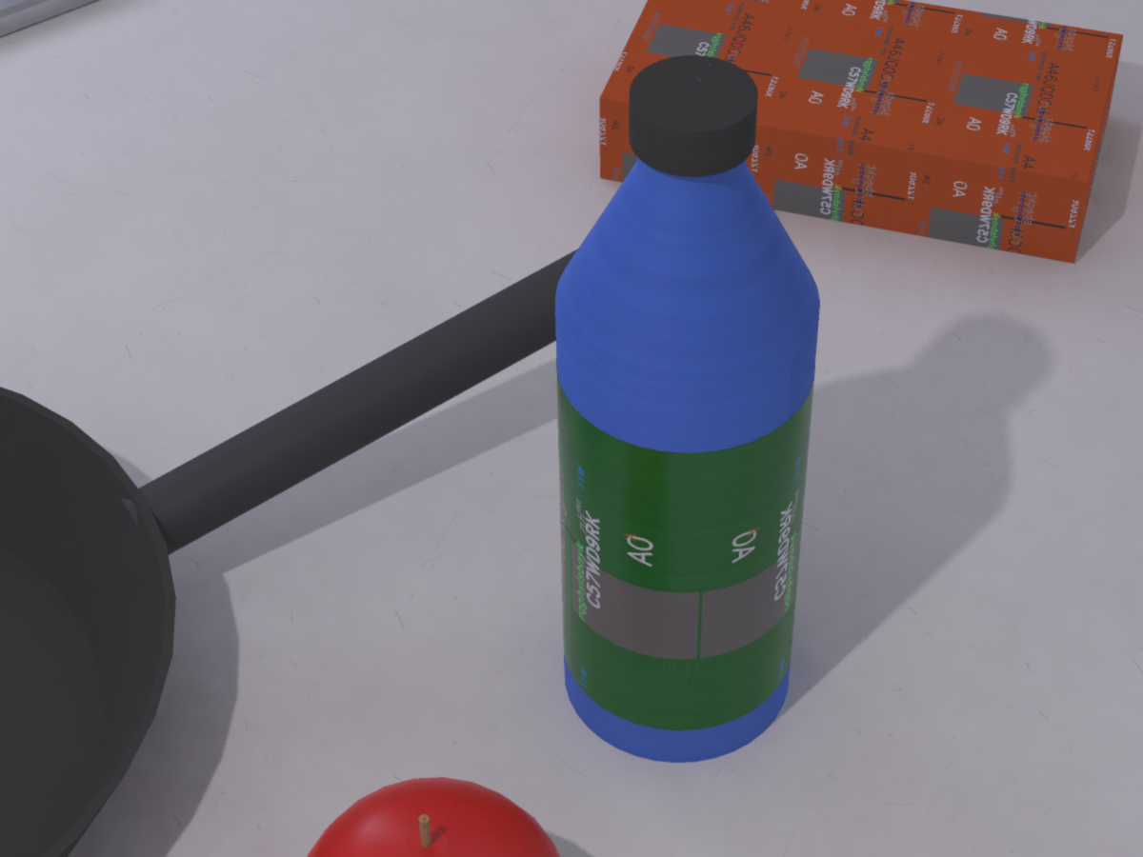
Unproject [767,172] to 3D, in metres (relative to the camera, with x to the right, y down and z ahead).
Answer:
(0.070, -0.092, 0.825)

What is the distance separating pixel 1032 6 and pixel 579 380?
42.8cm

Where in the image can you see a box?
[899,112]

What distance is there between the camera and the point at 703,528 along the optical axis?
590 mm

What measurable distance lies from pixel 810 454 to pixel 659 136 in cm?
23.9

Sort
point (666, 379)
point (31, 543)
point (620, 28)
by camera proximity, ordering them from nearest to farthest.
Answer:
point (666, 379) → point (31, 543) → point (620, 28)

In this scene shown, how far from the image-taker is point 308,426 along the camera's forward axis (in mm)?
684

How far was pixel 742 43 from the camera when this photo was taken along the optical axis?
2.773 feet

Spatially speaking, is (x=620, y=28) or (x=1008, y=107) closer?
(x=1008, y=107)

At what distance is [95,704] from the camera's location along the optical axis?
672mm

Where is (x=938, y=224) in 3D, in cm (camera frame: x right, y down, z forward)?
(13.1, -7.3, 81.8)

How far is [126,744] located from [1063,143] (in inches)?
15.34

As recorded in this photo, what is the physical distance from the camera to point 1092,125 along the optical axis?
0.807 m

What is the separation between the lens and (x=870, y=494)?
0.734 m

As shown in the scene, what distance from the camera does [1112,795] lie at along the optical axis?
2.130 feet

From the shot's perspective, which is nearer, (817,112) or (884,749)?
(884,749)

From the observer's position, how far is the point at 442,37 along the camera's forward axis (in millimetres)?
916

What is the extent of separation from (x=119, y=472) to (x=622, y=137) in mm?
245
